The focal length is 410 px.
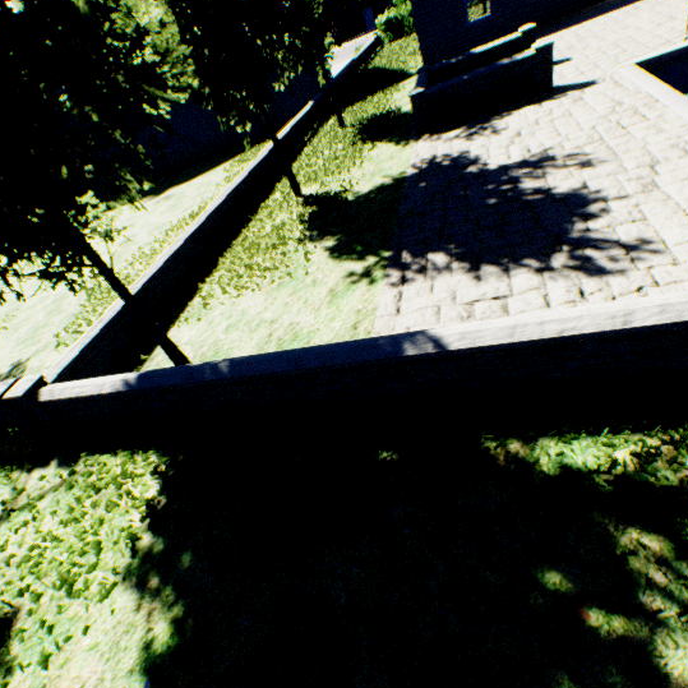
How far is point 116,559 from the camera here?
14.0ft

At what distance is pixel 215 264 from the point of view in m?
9.93

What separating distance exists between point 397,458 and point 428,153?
9062 millimetres

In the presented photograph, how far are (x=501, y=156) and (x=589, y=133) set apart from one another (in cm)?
160

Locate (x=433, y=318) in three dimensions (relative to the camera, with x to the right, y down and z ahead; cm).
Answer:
(120, -34, 554)

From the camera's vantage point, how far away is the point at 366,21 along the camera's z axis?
2192 inches

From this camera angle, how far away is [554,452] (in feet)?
11.7

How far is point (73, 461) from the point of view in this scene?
593cm

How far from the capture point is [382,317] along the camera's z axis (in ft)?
19.6

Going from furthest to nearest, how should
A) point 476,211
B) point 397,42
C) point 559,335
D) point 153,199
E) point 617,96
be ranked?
point 397,42 > point 153,199 > point 617,96 > point 476,211 > point 559,335

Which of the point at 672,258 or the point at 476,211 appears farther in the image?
the point at 476,211

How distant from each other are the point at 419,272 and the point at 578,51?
453 inches

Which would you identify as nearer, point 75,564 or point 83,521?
point 75,564

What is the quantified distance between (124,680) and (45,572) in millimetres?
1908

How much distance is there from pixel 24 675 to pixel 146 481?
200 centimetres

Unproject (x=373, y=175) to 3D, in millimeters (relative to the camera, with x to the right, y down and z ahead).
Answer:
(764, -4409, 10906)

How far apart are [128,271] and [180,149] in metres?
15.1

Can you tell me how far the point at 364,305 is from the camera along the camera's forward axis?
6.37 m

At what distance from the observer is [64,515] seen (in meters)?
5.06

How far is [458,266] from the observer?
20.6 feet

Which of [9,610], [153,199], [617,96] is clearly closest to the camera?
[9,610]

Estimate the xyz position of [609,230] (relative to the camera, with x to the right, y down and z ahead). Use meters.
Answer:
(3.59, -1.53, 5.67)

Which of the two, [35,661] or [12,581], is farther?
[12,581]
